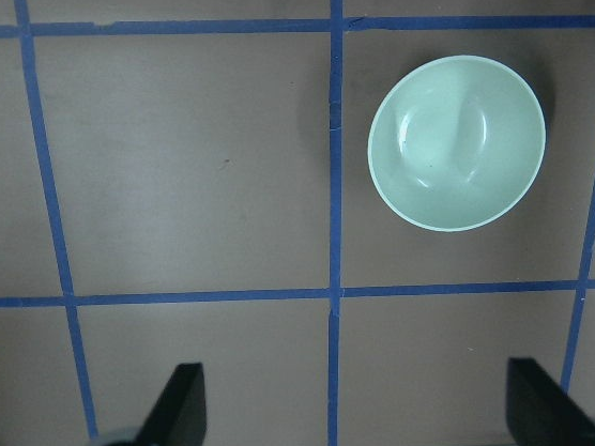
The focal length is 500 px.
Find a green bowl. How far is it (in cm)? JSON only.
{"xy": [458, 142], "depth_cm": 42.6}
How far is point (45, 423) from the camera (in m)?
0.503
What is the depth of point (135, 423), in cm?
50.8
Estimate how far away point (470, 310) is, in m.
0.484
